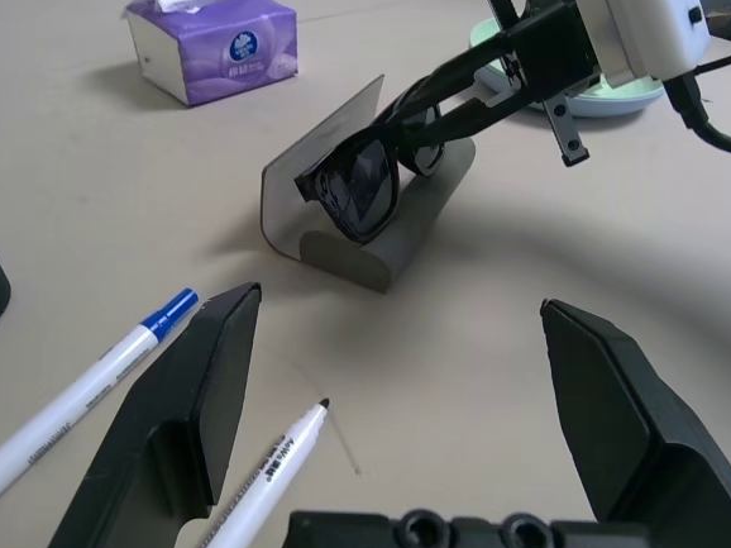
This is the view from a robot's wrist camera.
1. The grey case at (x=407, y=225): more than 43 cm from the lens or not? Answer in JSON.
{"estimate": false}
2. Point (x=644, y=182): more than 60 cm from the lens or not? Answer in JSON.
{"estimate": false}
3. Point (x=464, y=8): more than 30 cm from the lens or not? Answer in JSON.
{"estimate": true}
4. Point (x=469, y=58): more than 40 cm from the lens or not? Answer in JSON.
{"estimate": false}
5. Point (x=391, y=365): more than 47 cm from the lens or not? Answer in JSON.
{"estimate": false}
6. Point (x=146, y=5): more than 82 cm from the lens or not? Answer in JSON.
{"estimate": false}
